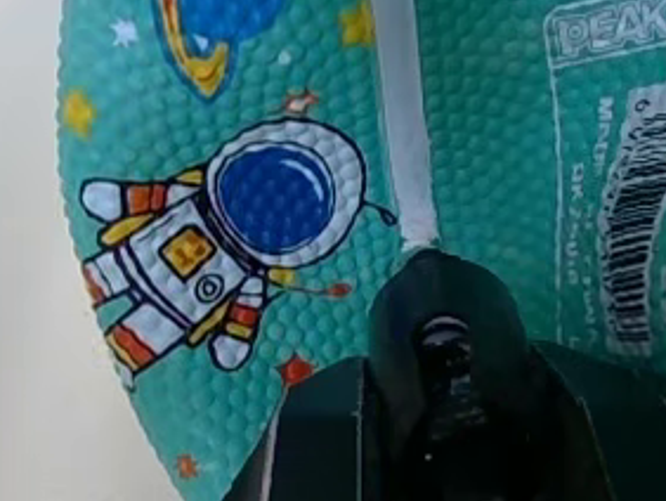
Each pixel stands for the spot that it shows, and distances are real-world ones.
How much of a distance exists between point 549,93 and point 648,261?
24 millimetres

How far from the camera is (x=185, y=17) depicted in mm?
107

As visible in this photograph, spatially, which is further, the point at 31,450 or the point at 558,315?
the point at 31,450

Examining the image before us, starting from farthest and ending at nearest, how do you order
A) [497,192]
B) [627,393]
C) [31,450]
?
1. [31,450]
2. [497,192]
3. [627,393]

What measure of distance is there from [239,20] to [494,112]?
31 mm

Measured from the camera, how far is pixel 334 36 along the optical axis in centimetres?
10.9

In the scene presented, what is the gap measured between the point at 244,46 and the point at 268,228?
21 mm

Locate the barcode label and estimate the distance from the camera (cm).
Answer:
(650, 199), 9.9 cm

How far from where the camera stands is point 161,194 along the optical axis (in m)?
0.111

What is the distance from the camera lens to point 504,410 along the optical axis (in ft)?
0.277

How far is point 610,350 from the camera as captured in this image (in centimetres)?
9.8

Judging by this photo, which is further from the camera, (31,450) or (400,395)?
(31,450)

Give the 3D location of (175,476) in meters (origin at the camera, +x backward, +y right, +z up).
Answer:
(-0.117, -0.020, -0.029)

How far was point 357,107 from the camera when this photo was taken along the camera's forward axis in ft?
0.362

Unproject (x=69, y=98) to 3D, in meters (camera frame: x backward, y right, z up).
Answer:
(-0.112, -0.031, 0.018)

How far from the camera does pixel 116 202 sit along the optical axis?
0.367 ft

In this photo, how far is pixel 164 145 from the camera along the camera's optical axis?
4.34 inches
